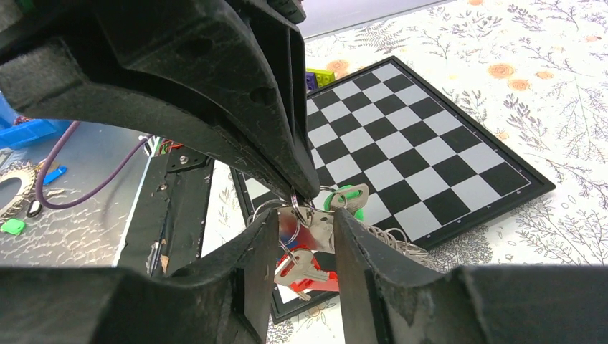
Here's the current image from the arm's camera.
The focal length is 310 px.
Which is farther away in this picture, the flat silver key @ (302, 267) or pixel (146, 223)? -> Pixel (146, 223)
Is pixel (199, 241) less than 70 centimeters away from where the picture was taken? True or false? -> True
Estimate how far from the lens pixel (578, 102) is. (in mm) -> Around 394 millimeters
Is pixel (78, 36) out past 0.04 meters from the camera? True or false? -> True
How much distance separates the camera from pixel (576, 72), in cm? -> Around 42.5 centimeters
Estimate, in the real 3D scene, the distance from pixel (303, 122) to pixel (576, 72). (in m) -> Around 0.480 meters
